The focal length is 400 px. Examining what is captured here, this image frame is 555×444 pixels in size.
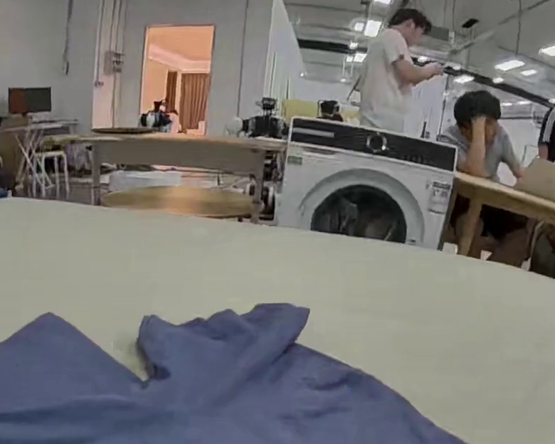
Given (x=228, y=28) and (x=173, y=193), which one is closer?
(x=173, y=193)

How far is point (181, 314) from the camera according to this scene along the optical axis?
1.473ft

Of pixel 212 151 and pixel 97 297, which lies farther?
pixel 212 151

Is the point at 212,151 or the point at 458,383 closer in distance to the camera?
the point at 458,383

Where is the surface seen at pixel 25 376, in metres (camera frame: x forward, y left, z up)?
(0.280, 0.215, -0.121)

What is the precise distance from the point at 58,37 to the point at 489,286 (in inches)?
261.80

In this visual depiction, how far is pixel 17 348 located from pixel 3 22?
5969mm

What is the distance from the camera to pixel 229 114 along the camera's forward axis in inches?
246.74

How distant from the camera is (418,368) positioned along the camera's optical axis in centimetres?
39.8

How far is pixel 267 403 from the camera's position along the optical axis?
29.3 centimetres

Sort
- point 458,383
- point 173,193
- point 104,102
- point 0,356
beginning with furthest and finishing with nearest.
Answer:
point 104,102 → point 173,193 → point 458,383 → point 0,356

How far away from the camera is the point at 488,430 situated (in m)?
0.304

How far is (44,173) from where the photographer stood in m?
4.029

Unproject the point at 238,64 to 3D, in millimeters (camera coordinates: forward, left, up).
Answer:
(6089, 566, 2475)

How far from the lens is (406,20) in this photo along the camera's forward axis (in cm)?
233.4

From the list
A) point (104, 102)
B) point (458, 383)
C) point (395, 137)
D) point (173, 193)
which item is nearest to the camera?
point (458, 383)

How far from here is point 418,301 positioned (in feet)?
1.948

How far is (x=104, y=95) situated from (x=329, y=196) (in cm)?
557.2

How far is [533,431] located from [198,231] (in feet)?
2.280

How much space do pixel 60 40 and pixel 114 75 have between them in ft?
3.473

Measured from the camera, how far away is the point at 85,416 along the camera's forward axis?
9.79 inches

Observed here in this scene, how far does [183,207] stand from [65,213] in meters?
0.827

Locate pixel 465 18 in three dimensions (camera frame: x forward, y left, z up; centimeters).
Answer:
(821.4, -426.3, 490.6)
